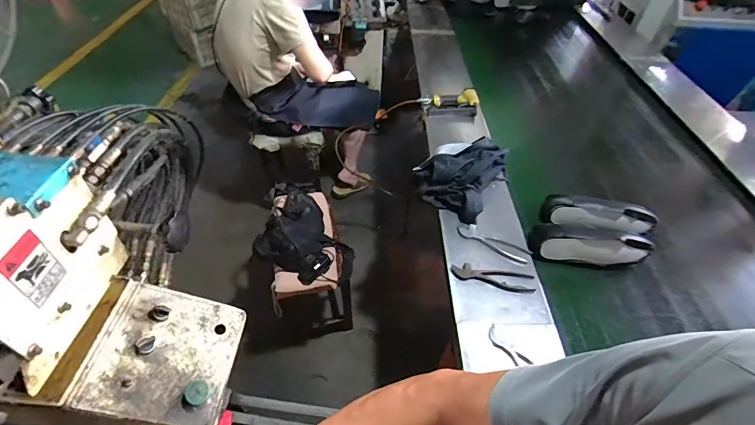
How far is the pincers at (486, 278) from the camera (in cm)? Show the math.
Opposite edges: (451, 272), (535, 288)
Physical span across the view ≈ 21.0 cm
Span in the image = √((535 - 451)² + (288 - 272)²) = 86 px
Focal length ≈ 390 px
Depth = focal length × physical span / span in the image = 390 × 21.0 / 86 = 95.2 cm
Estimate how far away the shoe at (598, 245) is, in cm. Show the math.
Opposite edges: (527, 240), (652, 253)
Physical span across the view ≈ 32.7 cm
Span in the image = √((652 - 527)² + (253 - 240)²) = 126 px
Depth = focal length × physical span / span in the image = 390 × 32.7 / 126 = 101.2 cm
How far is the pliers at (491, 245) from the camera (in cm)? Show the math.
Opposite edges: (456, 227), (529, 262)
Physical span across the view ≈ 21.3 cm
Span in the image = √((529 - 456)² + (262 - 227)²) = 81 px
Depth = focal length × physical span / span in the image = 390 × 21.3 / 81 = 102.6 cm
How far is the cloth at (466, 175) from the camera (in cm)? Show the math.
Opposite edges: (486, 136), (435, 207)
Physical span across the view ≈ 25.9 cm
Span in the image = √((486 - 435)² + (207 - 136)²) = 87 px
Depth = focal length × physical span / span in the image = 390 × 25.9 / 87 = 116.1 cm
